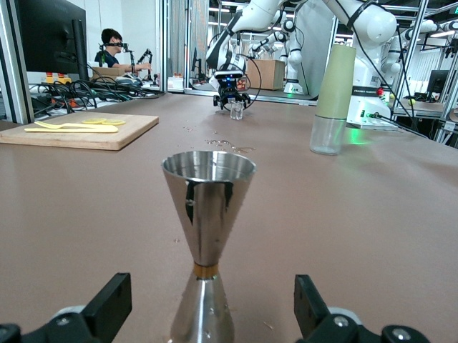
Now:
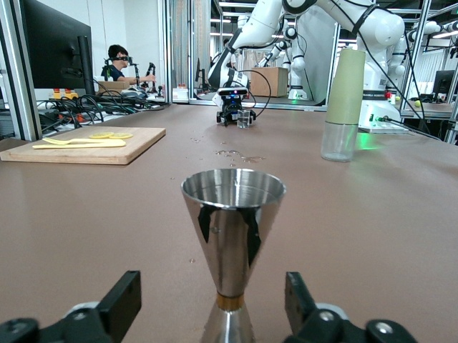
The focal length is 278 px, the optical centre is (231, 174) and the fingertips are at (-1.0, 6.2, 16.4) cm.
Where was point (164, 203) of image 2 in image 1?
[153, 187]
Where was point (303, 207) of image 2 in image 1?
[287, 196]
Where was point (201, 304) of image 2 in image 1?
[182, 278]
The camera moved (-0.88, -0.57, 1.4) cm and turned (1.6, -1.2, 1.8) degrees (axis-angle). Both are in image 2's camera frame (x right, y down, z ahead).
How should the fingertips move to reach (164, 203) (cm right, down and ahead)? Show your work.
Same point in image 1: (153, 187)
Lens distortion: small
Corrected for the turn = (153, 187) rotated by (-1.6, 1.2, -1.8) degrees = (160, 197)
Shift in y = 197 - 203 = -6 px, too small to triangulate
Estimated depth ≈ 37.2 cm
Right of the camera = (x - centre x) · depth / focal length = (164 - 231) · 37.2 / 278 = -9.0 cm
Down from the camera = (y - centre y) · depth / focal length = (203 - 174) · 37.2 / 278 = 3.9 cm
From the fingertips = (right, down, depth) - fingertips = (-9.0, 3.9, 37.2) - (-1.0, 6.2, 16.4) = (-8.0, -2.3, 20.8) cm
Would the fingertips close on that exact spot? no
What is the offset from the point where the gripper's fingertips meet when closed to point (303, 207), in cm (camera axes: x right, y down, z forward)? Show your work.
Same point in image 1: (287, 196)
Lens distortion: small
Corrected for the turn = (287, 196) rotated by (-1.6, 1.2, -1.8) degrees = (294, 202)
Shift in x = 294 - 303 = -9 px, too small to triangulate
Estimated depth ≈ 37.8 cm
Right of the camera = (x - centre x) · depth / focal length = (303 - 231) · 37.8 / 278 = 9.8 cm
Down from the camera = (y - centre y) · depth / focal length = (207 - 174) · 37.8 / 278 = 4.5 cm
From the fingertips = (right, down, depth) - fingertips = (9.8, 4.5, 37.8) - (-1.0, 6.2, 16.4) = (10.8, -1.7, 21.4) cm
Would the fingertips close on that exact spot? no
